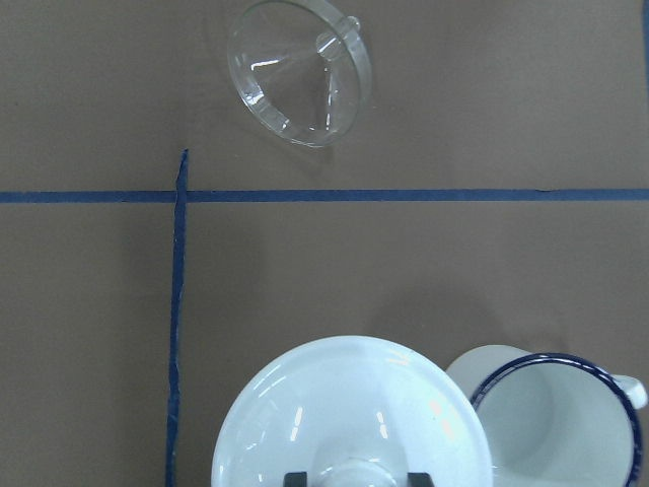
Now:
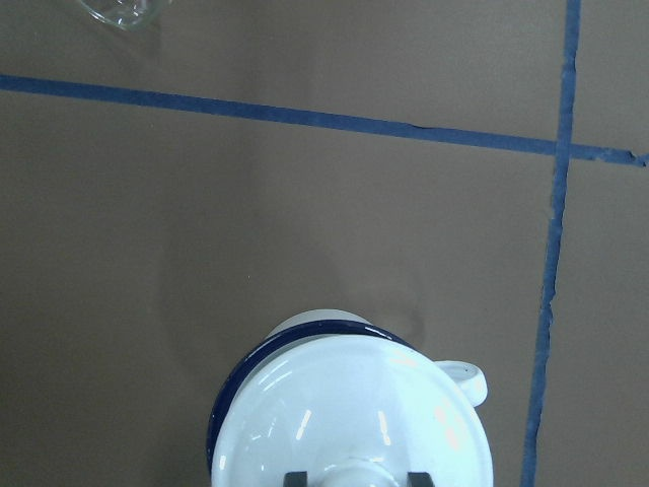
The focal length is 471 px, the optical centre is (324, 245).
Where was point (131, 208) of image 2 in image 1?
[325, 281]
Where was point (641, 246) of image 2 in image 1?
out of view
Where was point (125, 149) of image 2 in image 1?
[315, 236]
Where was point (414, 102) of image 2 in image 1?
[536, 173]
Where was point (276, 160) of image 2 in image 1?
[433, 231]
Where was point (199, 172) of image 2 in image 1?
[374, 247]
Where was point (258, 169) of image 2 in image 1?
[420, 239]
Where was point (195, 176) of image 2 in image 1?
[371, 250]
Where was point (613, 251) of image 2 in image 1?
out of view
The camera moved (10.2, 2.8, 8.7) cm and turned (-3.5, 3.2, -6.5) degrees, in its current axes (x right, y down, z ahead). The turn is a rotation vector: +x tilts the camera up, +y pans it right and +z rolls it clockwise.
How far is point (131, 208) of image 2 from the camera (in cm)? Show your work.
Match in image 1: (325, 281)
Lens distortion: small
Without the rotation = (325, 281) rotated by (3.5, -3.2, 6.5) degrees = (296, 251)
Shift in x = 296 - 131 = 165 px
Pixels from centre = 296 - 324 = -28 px
Depth = (focal length * move right - pixels from centre * move ahead) / shift = (471 * 10.2 - (-28) * 8.7) / 165 = (4804.2 - (-243.6)) / 165 = 5047.8 / 165 = 30.6 cm
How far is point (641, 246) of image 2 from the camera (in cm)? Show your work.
Match in image 1: out of view, so can't triangulate
Depth by eye ~ 31.2 cm
